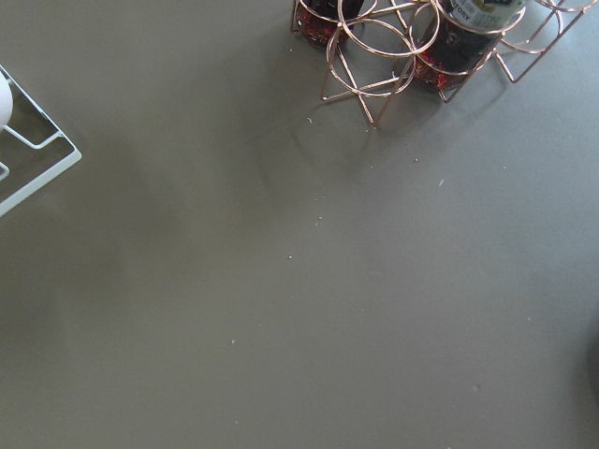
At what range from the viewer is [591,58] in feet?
1.685

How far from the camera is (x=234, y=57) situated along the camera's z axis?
46.0cm

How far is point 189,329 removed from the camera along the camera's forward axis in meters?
0.378

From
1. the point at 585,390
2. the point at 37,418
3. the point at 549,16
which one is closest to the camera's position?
the point at 37,418

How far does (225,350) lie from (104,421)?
10.9 centimetres

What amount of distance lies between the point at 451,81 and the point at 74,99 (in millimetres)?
378

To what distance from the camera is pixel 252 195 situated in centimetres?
42.0

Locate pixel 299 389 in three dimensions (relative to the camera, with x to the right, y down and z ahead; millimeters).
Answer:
(0, 140, 375)

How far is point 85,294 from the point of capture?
14.84 inches

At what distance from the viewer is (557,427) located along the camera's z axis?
15.41 inches

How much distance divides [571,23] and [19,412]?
0.633m

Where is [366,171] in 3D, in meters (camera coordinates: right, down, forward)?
(0.067, -0.056, 0.440)

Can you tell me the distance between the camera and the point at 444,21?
1.254 feet

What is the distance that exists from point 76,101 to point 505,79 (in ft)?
1.505

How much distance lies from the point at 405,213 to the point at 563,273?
0.169 meters

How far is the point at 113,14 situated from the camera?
45.8 centimetres

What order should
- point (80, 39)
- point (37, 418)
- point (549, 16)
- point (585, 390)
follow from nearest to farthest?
point (37, 418) → point (585, 390) → point (80, 39) → point (549, 16)

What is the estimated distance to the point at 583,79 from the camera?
50.3 centimetres

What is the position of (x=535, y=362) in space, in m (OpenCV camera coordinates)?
(0.220, 0.127, 0.405)

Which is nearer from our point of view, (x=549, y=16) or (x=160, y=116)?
(x=160, y=116)

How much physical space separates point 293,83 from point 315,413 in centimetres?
32.4

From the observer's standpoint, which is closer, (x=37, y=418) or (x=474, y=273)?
(x=37, y=418)

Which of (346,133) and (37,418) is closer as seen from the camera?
(37,418)
